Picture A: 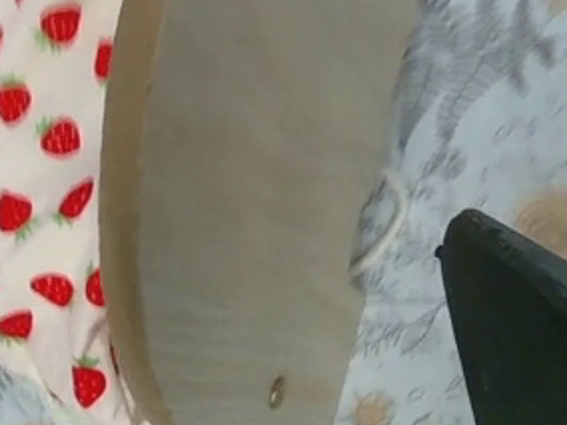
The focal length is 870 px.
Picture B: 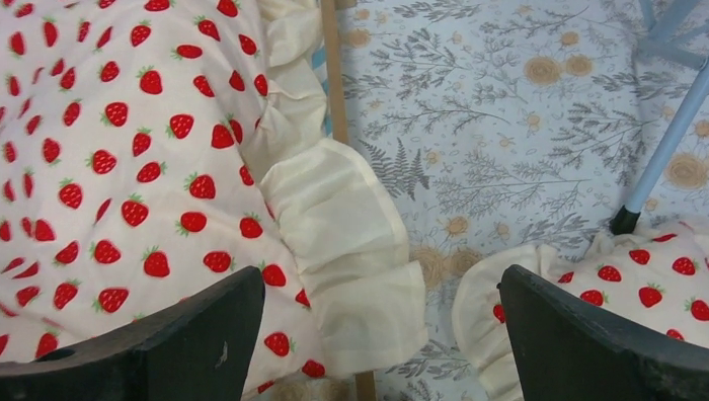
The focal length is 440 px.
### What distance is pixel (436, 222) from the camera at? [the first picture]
429 mm

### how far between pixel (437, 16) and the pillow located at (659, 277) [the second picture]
385 mm

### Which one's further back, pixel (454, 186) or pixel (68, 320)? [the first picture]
pixel (454, 186)

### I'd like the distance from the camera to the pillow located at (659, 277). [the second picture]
326 mm

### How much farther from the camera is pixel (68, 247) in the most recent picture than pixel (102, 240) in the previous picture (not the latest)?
88 mm

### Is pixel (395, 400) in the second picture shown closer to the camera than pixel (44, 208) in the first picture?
no

